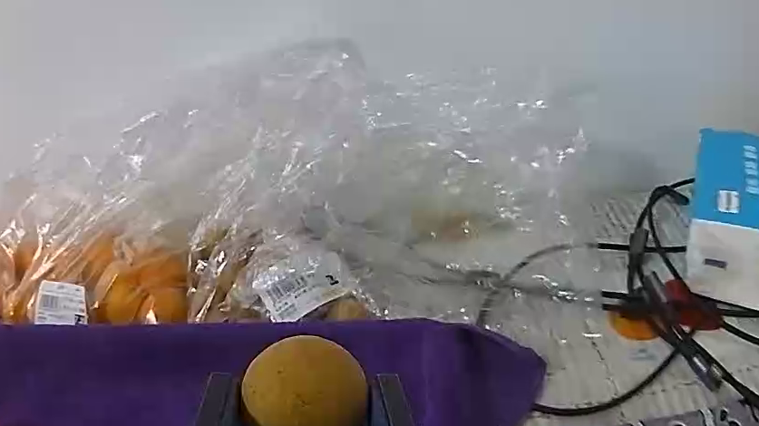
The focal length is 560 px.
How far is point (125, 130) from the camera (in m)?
0.382
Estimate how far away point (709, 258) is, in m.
0.274
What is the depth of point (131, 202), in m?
0.394
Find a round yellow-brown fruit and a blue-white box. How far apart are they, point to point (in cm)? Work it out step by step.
Round yellow-brown fruit: pixel (305, 393), depth ≈ 11.3 cm
Blue-white box: pixel (747, 235), depth ≈ 25.0 cm
Offset in the image plane ≈ 26.1 cm
Depth offset = 25.0 − 11.3 = 13.7 cm
Distance = √(offset in the image plane² + depth offset²) = √(26.1² + 13.7²) = 29.5 cm
